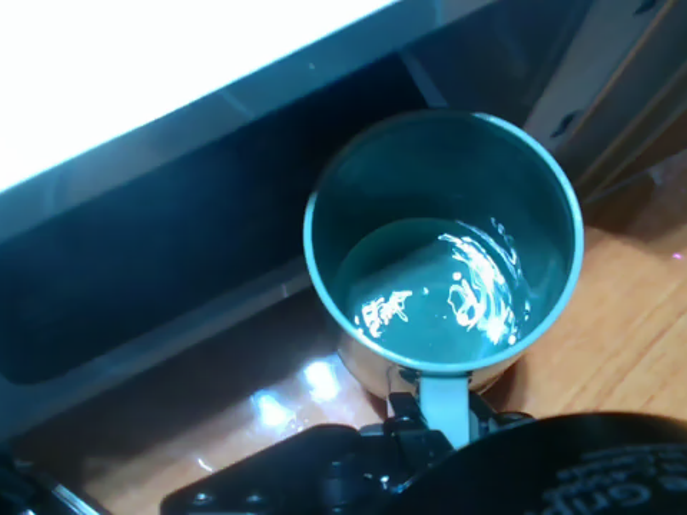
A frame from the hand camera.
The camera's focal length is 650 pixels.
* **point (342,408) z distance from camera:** 36.9 cm.
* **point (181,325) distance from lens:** 34.0 cm.
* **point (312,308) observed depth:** 38.3 cm.
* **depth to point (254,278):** 34.4 cm.
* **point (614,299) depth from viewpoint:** 38.5 cm.
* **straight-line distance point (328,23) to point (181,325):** 24.1 cm.
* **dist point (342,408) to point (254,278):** 9.2 cm.
